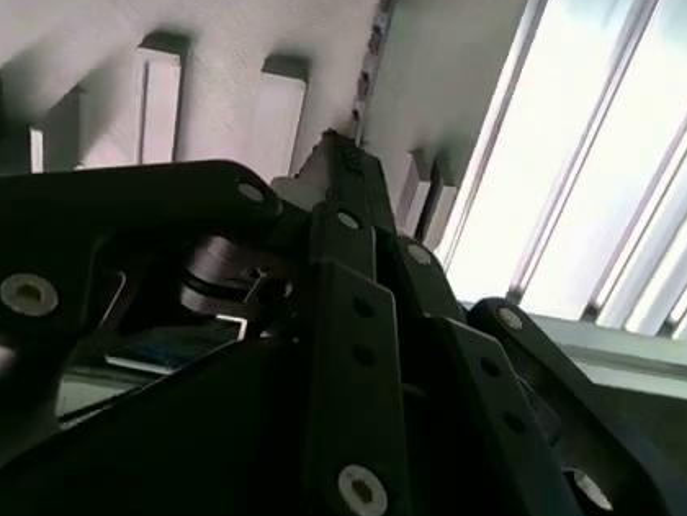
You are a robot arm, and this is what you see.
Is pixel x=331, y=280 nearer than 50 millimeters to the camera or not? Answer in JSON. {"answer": false}
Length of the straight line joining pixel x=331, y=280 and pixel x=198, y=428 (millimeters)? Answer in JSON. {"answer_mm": 34}
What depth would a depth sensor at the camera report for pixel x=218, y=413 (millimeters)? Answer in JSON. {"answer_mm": 77}
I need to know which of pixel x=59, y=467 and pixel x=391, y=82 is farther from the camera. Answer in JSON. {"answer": "pixel x=391, y=82"}
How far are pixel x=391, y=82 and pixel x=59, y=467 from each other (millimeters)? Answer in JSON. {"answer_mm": 214}
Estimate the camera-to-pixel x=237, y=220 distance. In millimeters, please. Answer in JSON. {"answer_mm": 108}
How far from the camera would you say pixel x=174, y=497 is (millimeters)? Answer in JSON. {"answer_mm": 65}
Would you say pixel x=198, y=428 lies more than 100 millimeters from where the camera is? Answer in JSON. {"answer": false}
